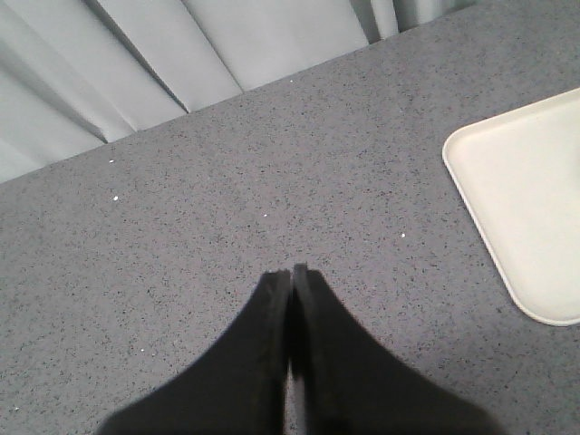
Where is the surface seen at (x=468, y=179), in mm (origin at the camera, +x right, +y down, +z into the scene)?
(179, -18, 448)

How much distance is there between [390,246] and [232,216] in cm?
19.1

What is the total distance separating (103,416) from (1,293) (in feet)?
0.840

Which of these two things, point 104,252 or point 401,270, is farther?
point 104,252

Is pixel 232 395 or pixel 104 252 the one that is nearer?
pixel 232 395

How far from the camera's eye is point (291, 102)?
0.602 meters

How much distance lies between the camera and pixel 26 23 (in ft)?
1.680

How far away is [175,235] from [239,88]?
23.9 cm

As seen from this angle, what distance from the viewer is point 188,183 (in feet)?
1.907

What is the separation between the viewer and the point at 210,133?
2.033 ft

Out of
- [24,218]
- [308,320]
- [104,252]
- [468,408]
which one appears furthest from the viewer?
[24,218]

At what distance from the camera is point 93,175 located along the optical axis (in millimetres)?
653

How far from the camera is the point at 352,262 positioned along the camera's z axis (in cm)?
44.3

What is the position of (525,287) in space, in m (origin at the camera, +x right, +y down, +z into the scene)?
(0.197, 0.076, 0.376)

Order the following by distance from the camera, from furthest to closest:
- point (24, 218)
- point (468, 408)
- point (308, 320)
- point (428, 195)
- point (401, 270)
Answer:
point (24, 218), point (428, 195), point (401, 270), point (308, 320), point (468, 408)

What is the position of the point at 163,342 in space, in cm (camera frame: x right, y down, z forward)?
(-13.2, 15.0, 46.4)

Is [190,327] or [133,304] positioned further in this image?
[133,304]

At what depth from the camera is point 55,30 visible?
0.522 meters

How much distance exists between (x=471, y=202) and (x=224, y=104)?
1.223 feet

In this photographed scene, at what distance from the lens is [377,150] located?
20.10 inches

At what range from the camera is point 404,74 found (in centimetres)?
56.2

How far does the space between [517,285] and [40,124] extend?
632 mm

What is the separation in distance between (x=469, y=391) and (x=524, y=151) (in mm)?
238
